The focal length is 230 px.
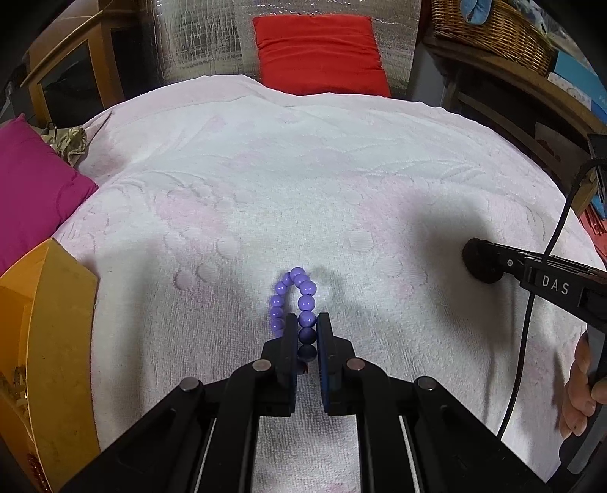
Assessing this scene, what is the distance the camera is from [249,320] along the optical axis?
13.7 centimetres

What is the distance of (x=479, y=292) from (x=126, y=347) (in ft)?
0.836

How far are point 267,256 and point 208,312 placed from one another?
2.22 inches

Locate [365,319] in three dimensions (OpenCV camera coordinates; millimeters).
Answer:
(38, 36, 135)

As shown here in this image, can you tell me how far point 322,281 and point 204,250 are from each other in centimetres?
9.1

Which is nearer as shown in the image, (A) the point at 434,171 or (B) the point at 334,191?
(B) the point at 334,191

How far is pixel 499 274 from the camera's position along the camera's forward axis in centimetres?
13.5

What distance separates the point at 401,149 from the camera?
24.9 centimetres

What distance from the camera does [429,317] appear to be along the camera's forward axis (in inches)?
5.15

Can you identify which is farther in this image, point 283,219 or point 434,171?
point 434,171

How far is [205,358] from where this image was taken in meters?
0.120

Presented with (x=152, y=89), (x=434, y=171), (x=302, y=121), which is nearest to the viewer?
(x=434, y=171)

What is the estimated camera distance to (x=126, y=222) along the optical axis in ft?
0.611

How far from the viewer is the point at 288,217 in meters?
0.180

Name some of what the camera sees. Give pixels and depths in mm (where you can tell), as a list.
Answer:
- magenta cushion (30,197)
- silvery foil panel (205,38)
- wicker basket (493,26)
- red cushion (319,53)
- pink towel (342,190): 191 mm
- purple bead bracelet (294,300)

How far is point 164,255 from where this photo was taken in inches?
6.37

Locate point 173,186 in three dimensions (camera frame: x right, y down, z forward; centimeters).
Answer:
(-13.8, -7.9, 21.2)

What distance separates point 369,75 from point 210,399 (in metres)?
0.786
